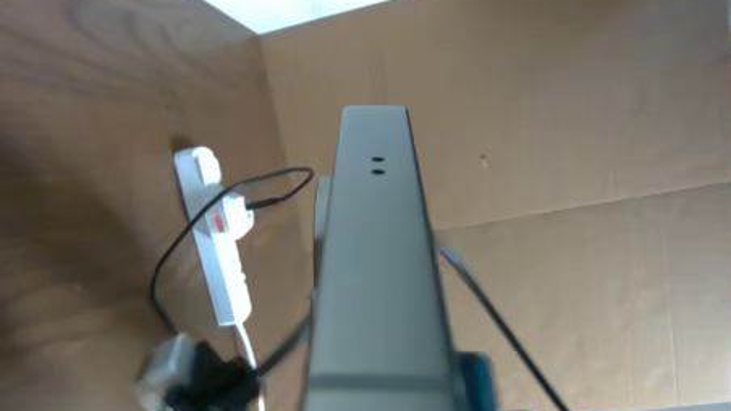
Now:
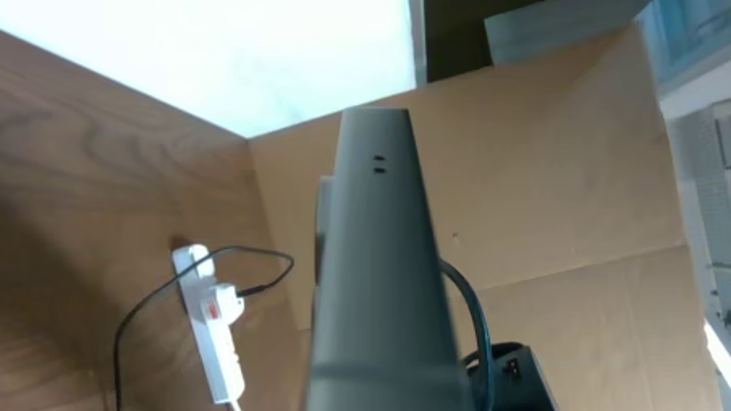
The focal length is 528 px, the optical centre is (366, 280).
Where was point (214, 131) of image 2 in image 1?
[222, 20]
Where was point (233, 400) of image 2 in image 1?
[239, 323]
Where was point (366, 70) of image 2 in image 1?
out of view
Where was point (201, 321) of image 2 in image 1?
[205, 234]
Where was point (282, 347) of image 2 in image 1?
[289, 268]
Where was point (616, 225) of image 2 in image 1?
[662, 156]
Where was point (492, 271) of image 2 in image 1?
[520, 199]
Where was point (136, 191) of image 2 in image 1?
[133, 78]
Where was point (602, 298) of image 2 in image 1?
[636, 235]
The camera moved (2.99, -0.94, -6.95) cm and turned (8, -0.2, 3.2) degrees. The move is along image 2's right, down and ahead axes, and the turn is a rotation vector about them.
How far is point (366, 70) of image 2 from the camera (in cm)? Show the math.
In image 1: out of view, so can't triangulate
Depth by eye ~ 85.2 cm
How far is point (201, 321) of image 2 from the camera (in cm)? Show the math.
In image 1: (205, 234)
Lens distortion: small
Without the rotation = (205, 234) rotated by (-8, 0.2, -3.2) degrees = (207, 317)
Parallax in x = 207 - 201 = 6 px, too small to triangulate
Depth by eye ~ 66.2 cm
